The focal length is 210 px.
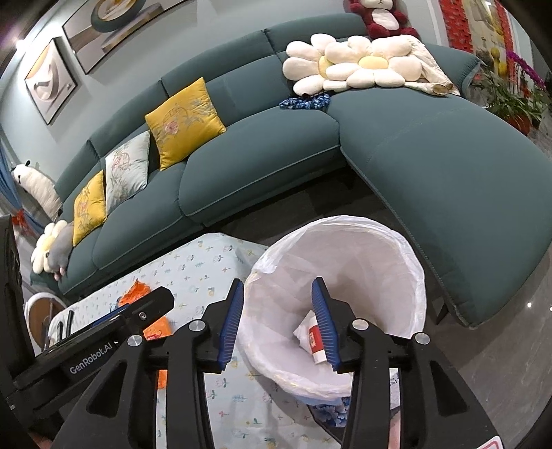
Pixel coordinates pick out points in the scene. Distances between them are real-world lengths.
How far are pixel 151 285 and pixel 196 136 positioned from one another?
813 millimetres

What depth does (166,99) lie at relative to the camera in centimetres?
102.6

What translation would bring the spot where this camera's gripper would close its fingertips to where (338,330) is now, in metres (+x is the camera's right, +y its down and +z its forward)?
(0.024, 0.004, -0.050)

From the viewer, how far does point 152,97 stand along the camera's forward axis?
3.256ft

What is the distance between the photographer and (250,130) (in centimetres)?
86.0

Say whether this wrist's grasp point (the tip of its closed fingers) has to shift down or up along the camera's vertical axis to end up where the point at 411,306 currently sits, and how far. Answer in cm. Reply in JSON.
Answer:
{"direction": "down", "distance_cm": 5.5}

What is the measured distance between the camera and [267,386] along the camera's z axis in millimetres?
246

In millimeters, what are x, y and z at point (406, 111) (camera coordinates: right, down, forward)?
(445, -417, 556)

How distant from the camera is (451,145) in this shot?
402mm

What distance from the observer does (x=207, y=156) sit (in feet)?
2.839

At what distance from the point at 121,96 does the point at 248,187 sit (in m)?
1.262

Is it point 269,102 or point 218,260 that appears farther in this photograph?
point 269,102

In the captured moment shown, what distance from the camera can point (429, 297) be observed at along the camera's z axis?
1.879 feet

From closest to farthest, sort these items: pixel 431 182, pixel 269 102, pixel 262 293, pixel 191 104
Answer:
pixel 262 293, pixel 431 182, pixel 191 104, pixel 269 102

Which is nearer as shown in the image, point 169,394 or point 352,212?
point 169,394

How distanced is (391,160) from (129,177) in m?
1.210

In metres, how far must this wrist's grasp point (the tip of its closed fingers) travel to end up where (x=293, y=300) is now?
0.292

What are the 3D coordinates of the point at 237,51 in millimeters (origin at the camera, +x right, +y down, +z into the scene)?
(-242, -1081, 930)

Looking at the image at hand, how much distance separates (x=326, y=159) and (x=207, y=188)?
46.7cm

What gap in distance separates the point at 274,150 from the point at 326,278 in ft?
1.720

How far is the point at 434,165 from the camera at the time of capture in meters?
0.399

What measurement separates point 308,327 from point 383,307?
0.488ft

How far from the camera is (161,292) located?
5.22 inches

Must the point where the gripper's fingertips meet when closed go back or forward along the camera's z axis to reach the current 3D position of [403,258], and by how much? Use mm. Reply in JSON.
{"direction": "forward", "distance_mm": 122}

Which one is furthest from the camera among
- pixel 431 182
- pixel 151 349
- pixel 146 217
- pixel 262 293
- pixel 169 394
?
pixel 146 217

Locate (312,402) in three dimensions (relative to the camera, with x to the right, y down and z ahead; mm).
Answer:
(46, 221, 210)

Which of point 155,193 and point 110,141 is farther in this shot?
point 110,141
